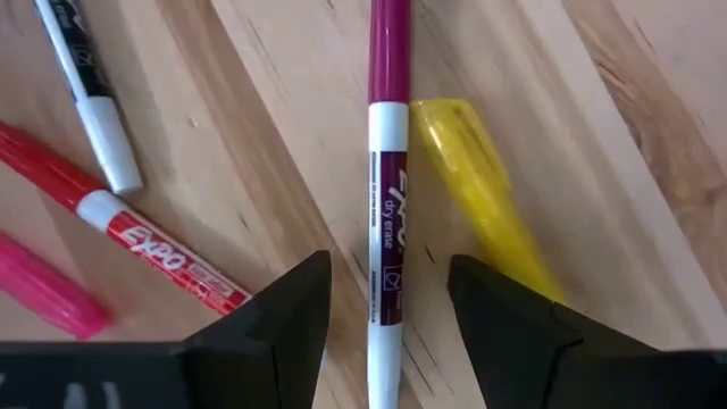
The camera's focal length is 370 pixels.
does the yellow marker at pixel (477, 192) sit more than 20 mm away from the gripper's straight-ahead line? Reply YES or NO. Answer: YES
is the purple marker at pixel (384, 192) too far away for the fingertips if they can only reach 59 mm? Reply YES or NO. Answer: NO
